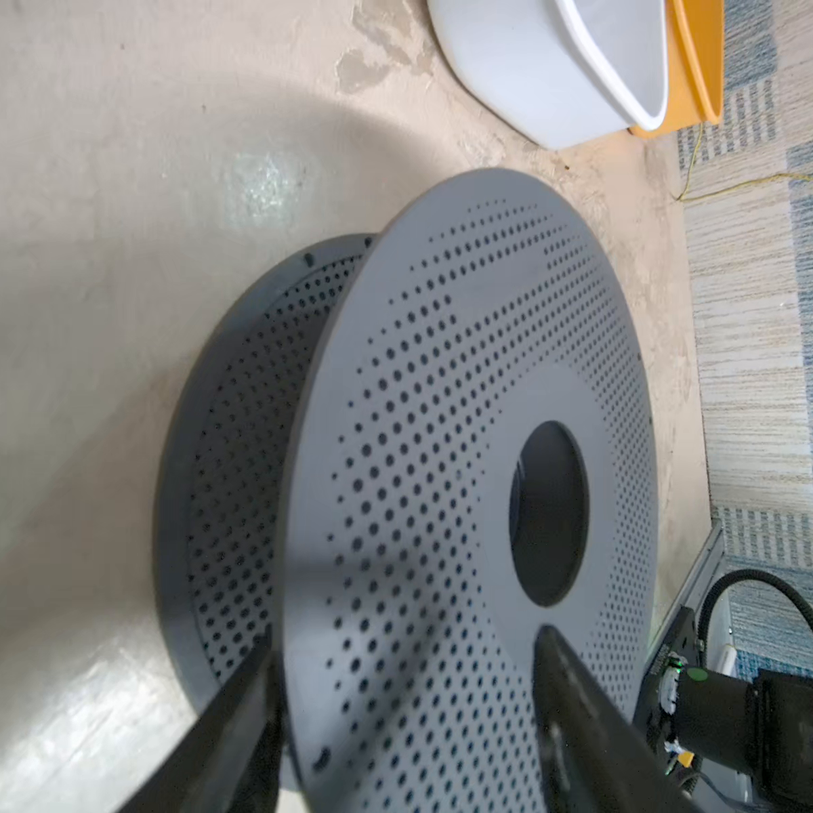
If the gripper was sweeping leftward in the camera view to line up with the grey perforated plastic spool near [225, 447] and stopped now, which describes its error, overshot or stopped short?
Stopped short.
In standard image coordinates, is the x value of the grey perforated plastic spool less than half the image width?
Yes.
